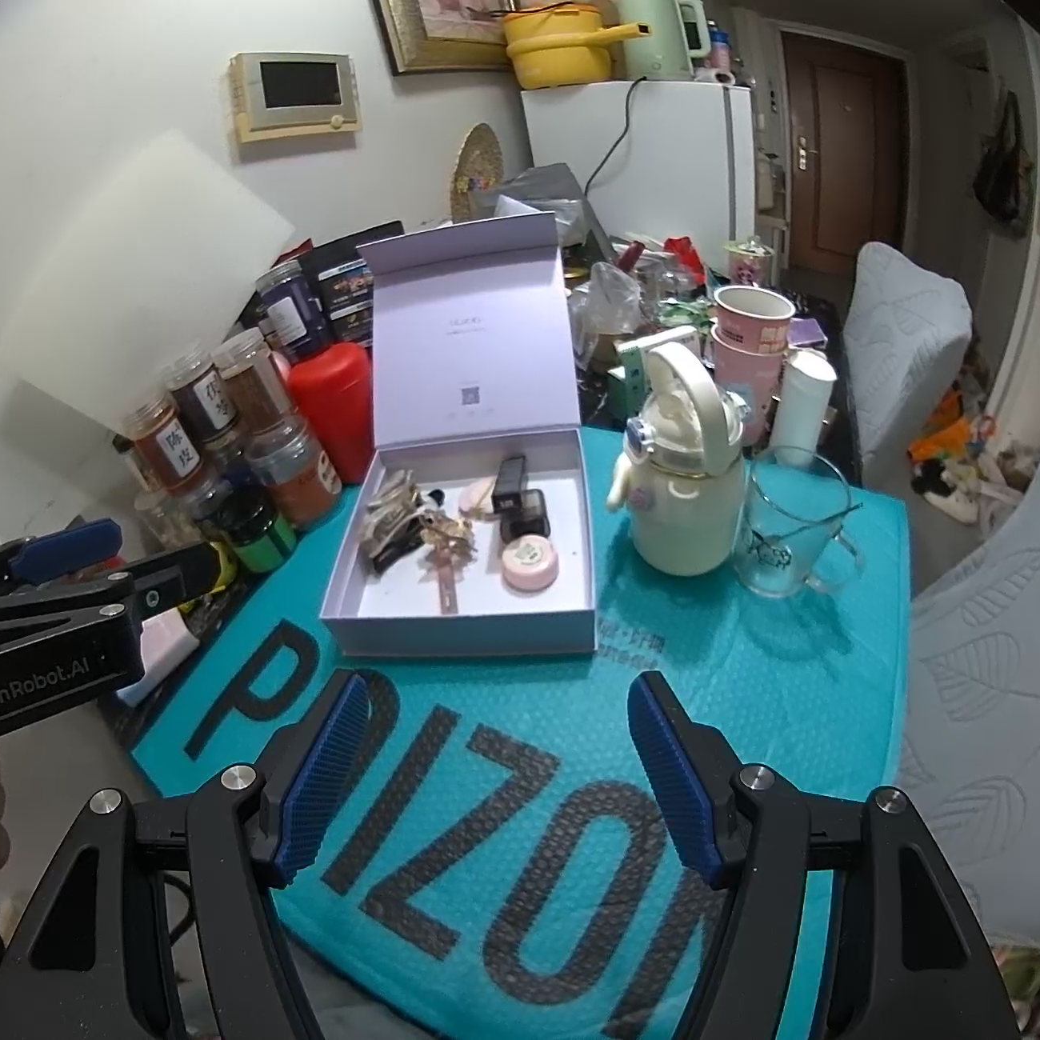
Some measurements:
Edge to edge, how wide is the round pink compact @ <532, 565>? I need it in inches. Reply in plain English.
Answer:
The round pink compact @ <532, 565> has a width of 1.9in.
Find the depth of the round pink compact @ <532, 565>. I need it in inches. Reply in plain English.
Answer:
The round pink compact @ <532, 565> lies at roughly 16.6in from the camera.
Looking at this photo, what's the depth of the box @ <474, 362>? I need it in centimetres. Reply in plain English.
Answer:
The camera sees the box @ <474, 362> at a depth of 49.9cm.
